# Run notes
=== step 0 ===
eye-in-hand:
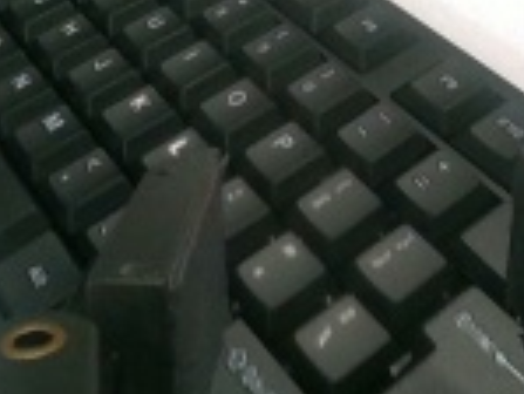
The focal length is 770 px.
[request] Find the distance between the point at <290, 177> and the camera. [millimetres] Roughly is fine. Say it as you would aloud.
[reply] one hundred sixty-five millimetres
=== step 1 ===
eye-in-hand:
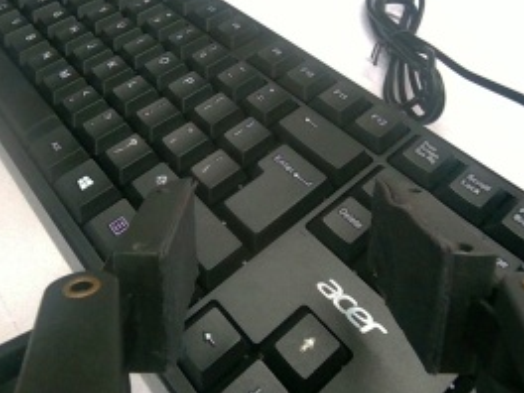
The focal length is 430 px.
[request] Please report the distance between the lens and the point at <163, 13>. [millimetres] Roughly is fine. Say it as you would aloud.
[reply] two hundred nine millimetres
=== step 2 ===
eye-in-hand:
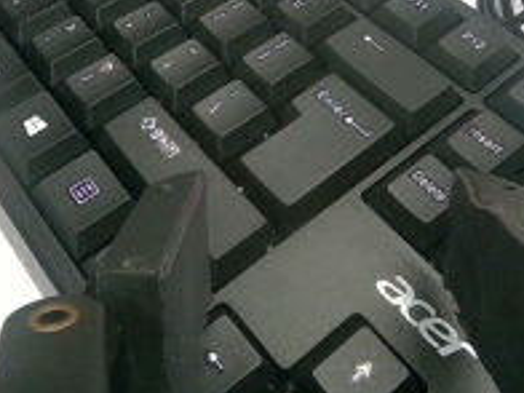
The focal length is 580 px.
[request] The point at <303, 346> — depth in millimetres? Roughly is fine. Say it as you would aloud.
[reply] one hundred twelve millimetres
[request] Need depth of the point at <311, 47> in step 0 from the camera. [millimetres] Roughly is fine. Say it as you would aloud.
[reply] one hundred eighty-nine millimetres
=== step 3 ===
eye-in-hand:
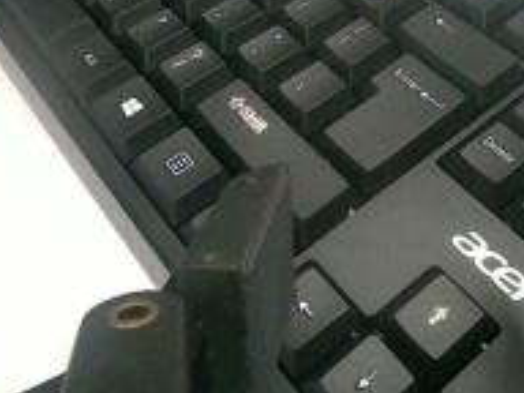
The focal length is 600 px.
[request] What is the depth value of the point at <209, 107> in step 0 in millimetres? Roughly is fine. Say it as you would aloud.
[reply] one hundred eighty millimetres
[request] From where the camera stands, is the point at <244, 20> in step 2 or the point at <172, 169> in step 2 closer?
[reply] the point at <172, 169> in step 2
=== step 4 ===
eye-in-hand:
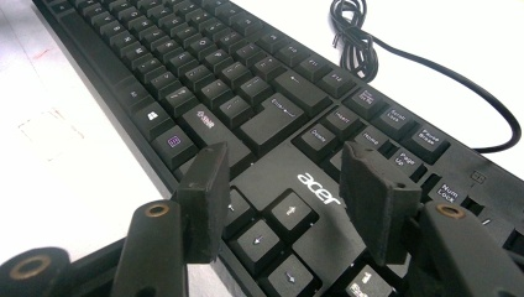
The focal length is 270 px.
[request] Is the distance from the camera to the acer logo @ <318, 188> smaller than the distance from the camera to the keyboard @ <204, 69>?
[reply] yes
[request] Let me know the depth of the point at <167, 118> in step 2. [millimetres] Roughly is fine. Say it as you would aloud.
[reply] one hundred thirty-eight millimetres
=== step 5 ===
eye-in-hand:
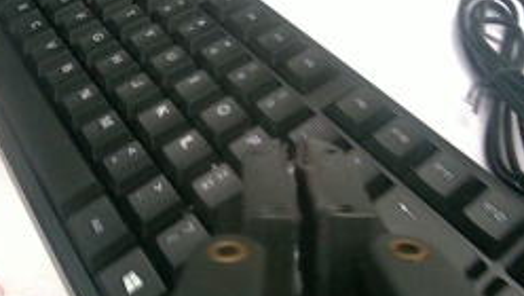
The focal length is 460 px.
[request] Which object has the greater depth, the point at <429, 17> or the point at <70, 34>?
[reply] the point at <429, 17>
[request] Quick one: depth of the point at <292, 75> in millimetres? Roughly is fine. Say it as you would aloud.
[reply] one hundred eighty millimetres
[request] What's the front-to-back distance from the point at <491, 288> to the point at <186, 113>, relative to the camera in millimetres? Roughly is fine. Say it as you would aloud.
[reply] forty-five millimetres
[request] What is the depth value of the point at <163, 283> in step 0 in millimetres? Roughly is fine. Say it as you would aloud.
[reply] seventy-two millimetres
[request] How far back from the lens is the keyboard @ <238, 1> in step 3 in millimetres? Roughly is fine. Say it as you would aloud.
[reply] one hundred seventy-four millimetres
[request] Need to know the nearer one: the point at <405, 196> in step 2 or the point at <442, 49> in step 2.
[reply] the point at <405, 196> in step 2
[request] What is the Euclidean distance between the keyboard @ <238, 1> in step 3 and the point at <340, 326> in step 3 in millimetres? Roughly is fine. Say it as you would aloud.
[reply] one hundred two millimetres
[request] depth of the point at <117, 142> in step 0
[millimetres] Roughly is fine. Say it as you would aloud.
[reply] one hundred eighty millimetres
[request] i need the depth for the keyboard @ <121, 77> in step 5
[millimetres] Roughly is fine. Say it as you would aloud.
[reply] one hundred eighty-five millimetres
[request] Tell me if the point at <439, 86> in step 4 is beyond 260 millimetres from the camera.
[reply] no
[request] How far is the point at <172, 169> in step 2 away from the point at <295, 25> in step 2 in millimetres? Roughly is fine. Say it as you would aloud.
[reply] fifty-two millimetres
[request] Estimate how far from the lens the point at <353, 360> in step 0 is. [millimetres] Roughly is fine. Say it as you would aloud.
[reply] one hundred thirty-seven millimetres
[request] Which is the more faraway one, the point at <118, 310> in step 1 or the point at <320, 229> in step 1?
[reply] the point at <320, 229> in step 1
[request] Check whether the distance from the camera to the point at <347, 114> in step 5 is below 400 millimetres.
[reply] yes
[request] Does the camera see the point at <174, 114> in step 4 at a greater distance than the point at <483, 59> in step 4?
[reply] no
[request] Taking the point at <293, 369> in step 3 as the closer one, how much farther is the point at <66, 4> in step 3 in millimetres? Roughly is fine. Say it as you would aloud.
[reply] seventy-one millimetres
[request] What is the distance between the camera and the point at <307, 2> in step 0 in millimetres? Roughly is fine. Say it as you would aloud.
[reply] one hundred ninety-nine millimetres
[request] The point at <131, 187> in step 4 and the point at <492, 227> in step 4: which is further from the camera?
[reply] the point at <131, 187> in step 4
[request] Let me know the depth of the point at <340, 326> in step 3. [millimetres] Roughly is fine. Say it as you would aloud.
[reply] one hundred nineteen millimetres
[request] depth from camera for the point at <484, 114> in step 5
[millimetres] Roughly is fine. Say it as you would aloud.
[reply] one hundred ninety-four millimetres
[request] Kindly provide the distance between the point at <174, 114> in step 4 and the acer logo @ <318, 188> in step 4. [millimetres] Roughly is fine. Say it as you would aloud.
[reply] eighty-nine millimetres
